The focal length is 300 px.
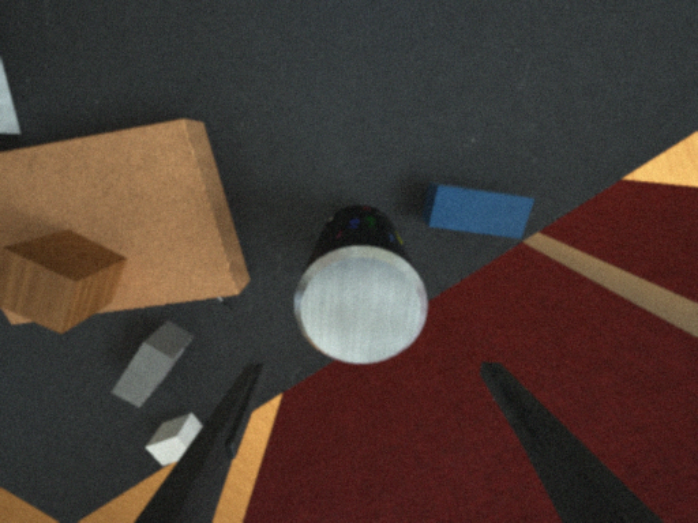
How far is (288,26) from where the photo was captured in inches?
8.08

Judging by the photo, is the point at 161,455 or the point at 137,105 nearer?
the point at 137,105

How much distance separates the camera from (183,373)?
0.31 m

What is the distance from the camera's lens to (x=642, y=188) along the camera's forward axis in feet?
2.06

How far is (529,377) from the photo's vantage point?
463mm

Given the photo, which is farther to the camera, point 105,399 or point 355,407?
point 355,407

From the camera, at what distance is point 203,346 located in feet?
0.99

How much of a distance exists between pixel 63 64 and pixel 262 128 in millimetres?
149

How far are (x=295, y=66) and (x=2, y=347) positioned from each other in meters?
0.41

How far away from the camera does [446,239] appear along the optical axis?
255mm

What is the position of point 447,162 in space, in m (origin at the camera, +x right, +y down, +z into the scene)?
(0.078, -0.078, 0.233)

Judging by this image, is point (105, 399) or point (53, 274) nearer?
point (53, 274)

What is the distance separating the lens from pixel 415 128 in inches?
8.88

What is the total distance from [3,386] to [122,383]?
180 millimetres

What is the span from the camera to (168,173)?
21.3 cm

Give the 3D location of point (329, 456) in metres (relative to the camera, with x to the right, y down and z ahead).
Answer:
(-0.040, 0.398, 0.604)

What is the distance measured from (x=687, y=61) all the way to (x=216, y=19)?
32.9 cm
